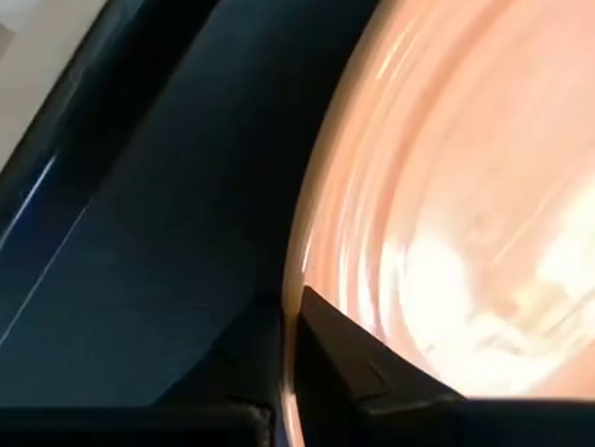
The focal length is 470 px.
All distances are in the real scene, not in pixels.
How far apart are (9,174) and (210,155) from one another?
5.8 centimetres

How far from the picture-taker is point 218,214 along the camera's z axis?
15.1cm

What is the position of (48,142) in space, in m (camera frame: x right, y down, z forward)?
(-0.066, -0.022, 0.119)

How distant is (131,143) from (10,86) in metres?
0.04

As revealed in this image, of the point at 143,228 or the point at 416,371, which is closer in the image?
the point at 416,371

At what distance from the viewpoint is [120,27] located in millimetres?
119

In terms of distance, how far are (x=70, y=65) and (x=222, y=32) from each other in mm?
45

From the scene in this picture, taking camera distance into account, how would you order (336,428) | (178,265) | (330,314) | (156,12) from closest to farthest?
(336,428), (330,314), (156,12), (178,265)

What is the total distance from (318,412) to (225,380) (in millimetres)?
21

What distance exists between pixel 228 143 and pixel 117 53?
4.2 centimetres

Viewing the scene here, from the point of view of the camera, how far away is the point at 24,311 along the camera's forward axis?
0.451 ft

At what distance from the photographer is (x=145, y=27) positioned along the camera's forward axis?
125mm

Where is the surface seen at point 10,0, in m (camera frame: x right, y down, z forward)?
(-0.079, -0.062, 0.122)

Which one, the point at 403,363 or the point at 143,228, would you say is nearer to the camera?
the point at 403,363

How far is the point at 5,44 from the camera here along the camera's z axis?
12.4cm

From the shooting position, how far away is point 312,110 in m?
0.15

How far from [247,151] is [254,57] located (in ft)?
0.09

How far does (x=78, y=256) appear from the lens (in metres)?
0.14

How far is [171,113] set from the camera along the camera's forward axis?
14.0 centimetres

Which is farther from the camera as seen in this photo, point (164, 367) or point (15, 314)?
point (164, 367)

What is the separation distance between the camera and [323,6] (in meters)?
0.15

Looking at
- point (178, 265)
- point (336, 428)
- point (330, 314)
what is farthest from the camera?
point (178, 265)

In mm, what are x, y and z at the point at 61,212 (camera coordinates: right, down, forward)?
(-69, -3, 131)
